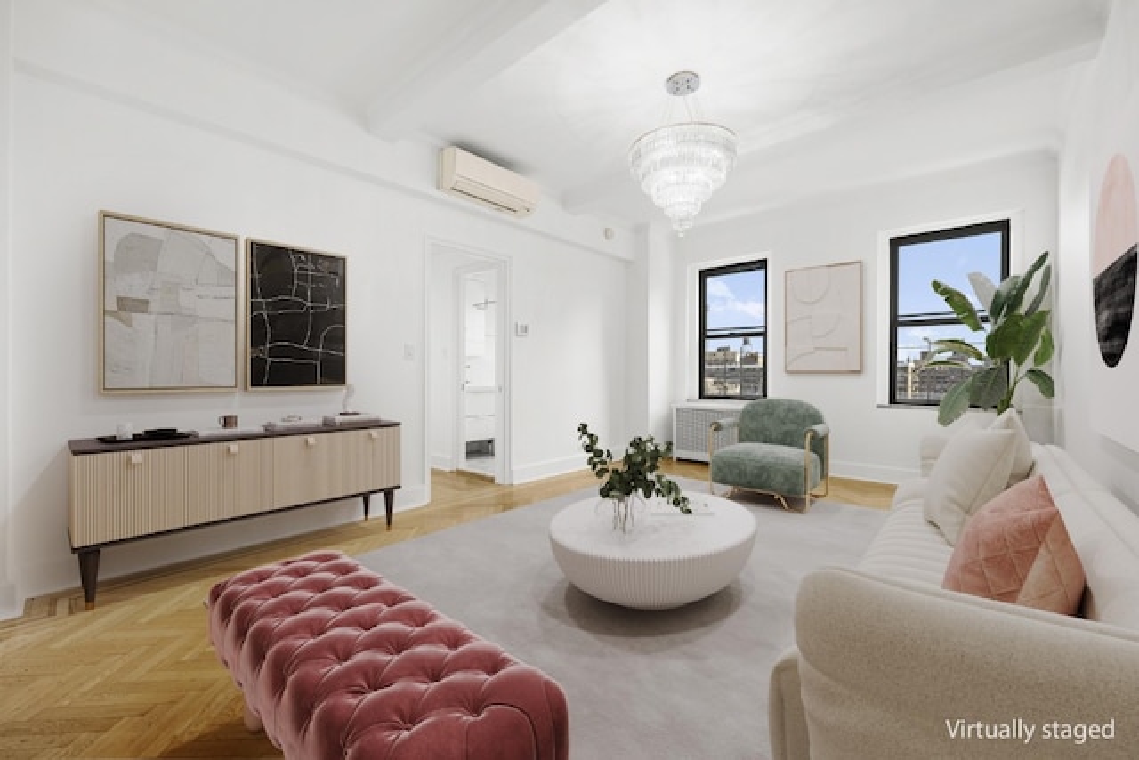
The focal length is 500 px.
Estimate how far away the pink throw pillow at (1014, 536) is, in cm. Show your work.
Edges: (943, 580), (1086, 580)
True span ~ 30.4 cm
Apparent span = 1086 - 943 = 143 px
Depth = focal length * true span / apparent span = 500 * 30.4 / 143 = 106.3 cm
